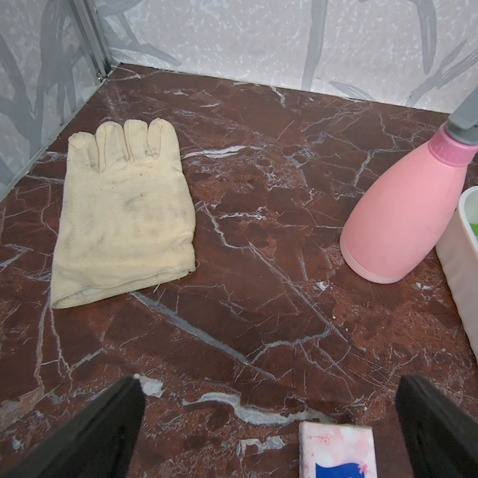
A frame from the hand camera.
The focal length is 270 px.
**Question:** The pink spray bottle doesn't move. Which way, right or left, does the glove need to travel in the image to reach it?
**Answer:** right

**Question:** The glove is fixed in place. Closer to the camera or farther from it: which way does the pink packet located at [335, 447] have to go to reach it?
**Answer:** farther

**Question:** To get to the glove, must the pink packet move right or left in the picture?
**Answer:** left

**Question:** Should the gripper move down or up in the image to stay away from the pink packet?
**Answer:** up

